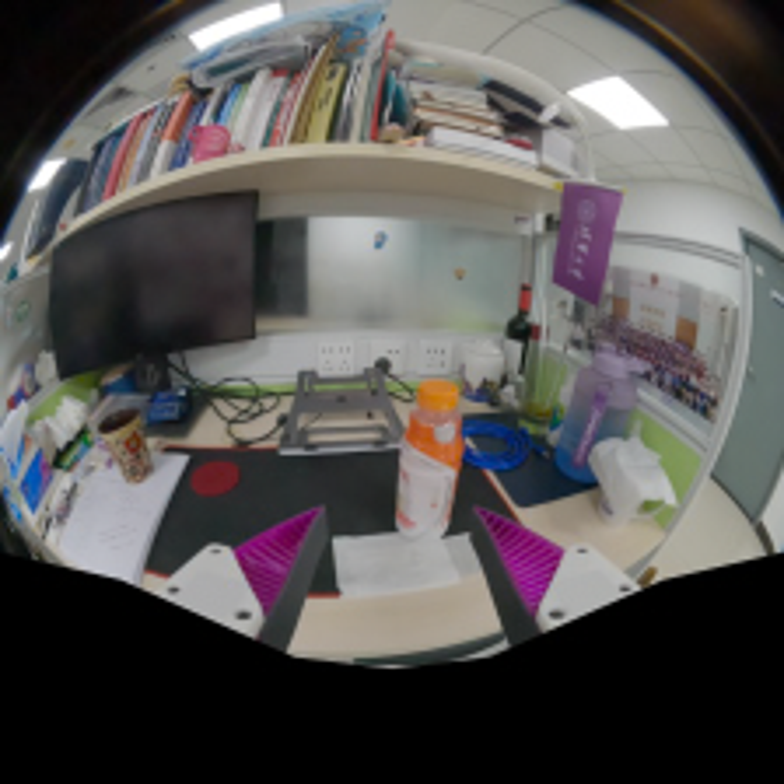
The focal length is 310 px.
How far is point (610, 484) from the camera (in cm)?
31.7
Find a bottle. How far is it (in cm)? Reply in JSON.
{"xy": [432, 449], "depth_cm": 27.7}
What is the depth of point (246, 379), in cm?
65.9
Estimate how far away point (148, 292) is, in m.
0.434
